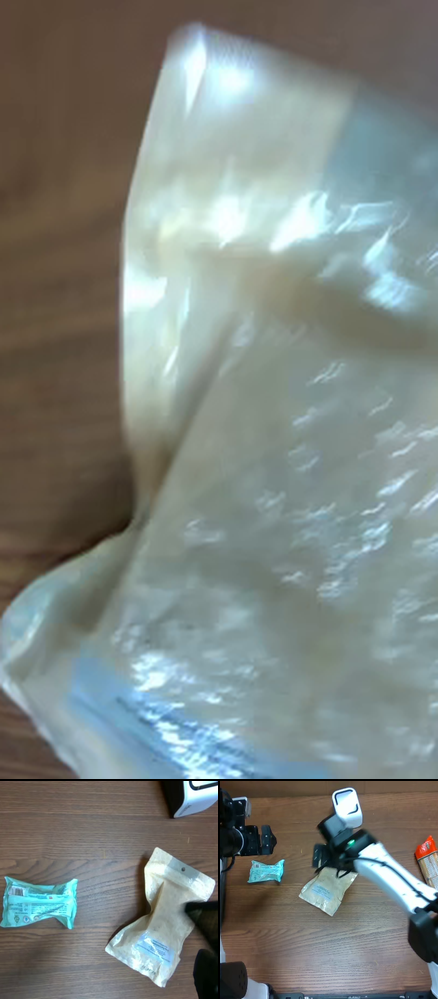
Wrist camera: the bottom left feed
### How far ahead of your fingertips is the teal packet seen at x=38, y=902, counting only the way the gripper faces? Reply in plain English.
Estimated 208 millimeters.

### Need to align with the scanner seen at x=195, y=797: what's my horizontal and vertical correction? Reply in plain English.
Move 194 millimeters right and 69 millimeters up to align with the scanner seen at x=195, y=797.

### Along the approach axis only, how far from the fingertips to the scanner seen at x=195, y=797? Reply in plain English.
Close to 318 millimeters.

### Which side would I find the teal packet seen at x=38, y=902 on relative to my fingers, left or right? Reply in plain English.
Left for the teal packet seen at x=38, y=902.

